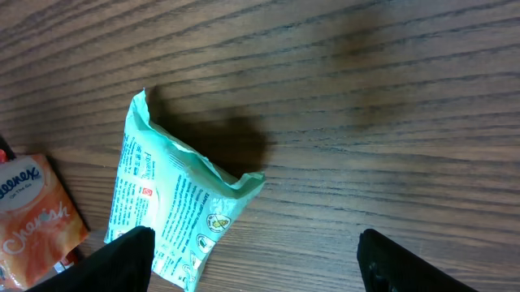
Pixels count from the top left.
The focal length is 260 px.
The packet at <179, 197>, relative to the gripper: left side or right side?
left
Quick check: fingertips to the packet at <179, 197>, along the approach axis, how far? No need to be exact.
about 4 cm
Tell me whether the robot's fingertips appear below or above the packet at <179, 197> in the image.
below
